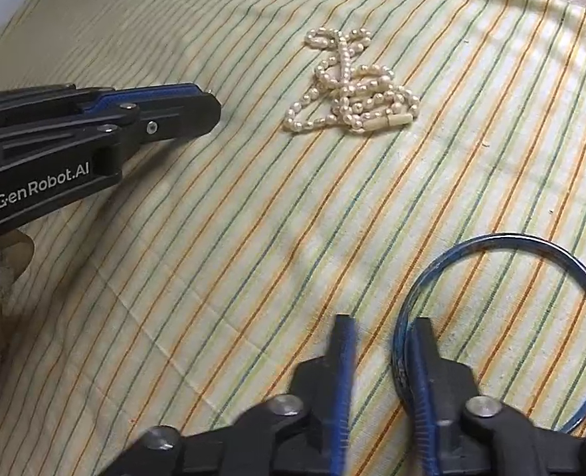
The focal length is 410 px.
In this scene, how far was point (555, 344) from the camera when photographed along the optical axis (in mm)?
101

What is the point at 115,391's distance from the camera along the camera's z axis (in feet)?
0.466

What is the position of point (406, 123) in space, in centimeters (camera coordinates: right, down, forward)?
(4.1, -4.2, 14.2)

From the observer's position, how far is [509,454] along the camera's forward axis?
57mm

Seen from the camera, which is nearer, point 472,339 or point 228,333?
point 472,339

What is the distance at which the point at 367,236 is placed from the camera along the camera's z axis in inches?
5.21

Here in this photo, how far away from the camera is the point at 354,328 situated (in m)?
0.117

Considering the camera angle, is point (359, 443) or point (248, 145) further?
point (248, 145)

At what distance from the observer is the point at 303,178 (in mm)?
148

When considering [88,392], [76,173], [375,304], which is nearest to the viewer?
[76,173]

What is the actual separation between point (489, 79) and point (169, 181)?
139 millimetres

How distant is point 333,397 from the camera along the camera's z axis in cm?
8.4

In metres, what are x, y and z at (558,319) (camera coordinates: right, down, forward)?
(0.079, 0.026, 0.103)

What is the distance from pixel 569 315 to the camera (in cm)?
10.2

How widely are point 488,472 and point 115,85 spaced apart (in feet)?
0.797

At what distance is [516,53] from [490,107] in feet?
0.111

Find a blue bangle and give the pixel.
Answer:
[505,324]
